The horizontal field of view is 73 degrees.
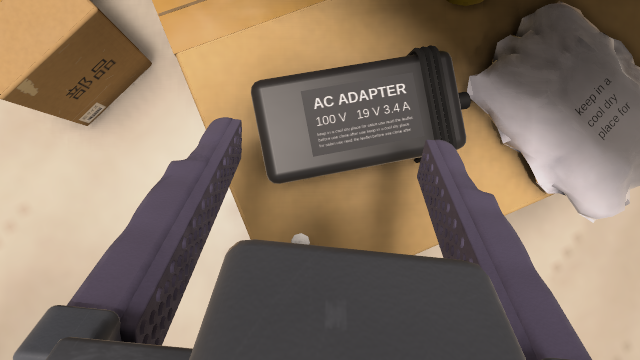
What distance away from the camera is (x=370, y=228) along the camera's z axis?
0.864 feet

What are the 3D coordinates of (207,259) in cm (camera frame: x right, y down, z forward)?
(-14.0, 9.9, 53.6)

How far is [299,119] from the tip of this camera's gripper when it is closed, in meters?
0.06

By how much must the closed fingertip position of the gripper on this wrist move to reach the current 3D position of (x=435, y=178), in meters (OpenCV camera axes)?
(0.034, 0.012, -0.025)

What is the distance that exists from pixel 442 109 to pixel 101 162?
17.49 inches

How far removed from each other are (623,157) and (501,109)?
74 mm

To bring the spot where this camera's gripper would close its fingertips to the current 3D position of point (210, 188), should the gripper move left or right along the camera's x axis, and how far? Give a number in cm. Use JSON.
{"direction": "left", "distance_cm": 3.6}

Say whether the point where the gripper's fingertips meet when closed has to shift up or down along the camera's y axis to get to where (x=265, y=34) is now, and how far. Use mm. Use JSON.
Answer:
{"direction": "up", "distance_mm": 75}

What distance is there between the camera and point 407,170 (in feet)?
0.87

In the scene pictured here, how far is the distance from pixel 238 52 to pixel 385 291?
23.4 cm

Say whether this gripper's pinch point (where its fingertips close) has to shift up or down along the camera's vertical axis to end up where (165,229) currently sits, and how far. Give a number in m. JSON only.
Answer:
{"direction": "down", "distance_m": 0.024}

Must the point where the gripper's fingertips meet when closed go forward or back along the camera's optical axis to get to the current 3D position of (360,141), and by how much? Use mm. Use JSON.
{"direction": "forward", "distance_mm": 54}

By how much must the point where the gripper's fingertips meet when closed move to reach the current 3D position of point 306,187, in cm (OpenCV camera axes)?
(-1.3, 1.7, 9.1)

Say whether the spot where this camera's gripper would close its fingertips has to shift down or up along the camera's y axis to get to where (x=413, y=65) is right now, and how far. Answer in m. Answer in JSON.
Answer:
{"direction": "up", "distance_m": 0.048}

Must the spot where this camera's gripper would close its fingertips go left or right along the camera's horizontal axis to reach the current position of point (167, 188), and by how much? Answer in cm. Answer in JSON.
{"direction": "left", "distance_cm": 4.6}

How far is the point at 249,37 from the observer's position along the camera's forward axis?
0.840 feet

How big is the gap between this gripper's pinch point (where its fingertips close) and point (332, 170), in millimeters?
55

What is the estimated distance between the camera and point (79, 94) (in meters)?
0.45

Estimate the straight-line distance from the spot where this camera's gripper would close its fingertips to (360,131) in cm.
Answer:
5.8

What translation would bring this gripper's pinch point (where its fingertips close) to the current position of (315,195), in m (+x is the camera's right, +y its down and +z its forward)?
(-0.007, 0.022, 0.092)
